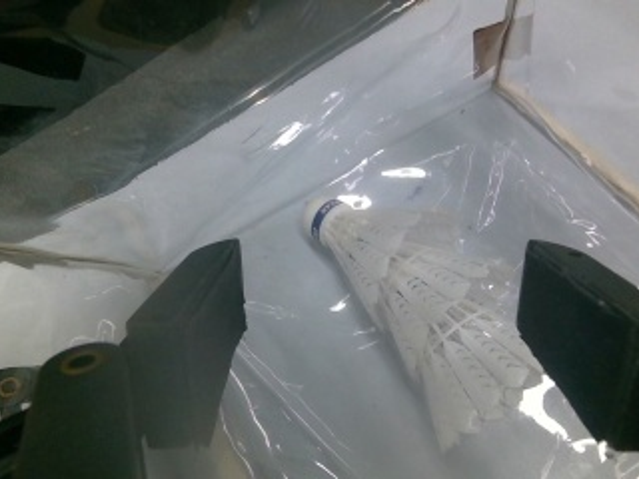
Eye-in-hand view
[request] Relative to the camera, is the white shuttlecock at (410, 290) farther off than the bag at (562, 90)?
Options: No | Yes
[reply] No
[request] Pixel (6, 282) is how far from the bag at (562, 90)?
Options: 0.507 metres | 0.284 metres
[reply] 0.284 metres
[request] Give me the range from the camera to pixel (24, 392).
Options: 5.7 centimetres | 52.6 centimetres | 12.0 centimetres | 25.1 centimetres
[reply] 12.0 centimetres
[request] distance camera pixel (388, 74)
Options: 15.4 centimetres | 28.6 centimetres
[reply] 28.6 centimetres
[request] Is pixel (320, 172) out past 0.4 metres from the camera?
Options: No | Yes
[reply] No
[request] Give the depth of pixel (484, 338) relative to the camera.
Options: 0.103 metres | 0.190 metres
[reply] 0.190 metres
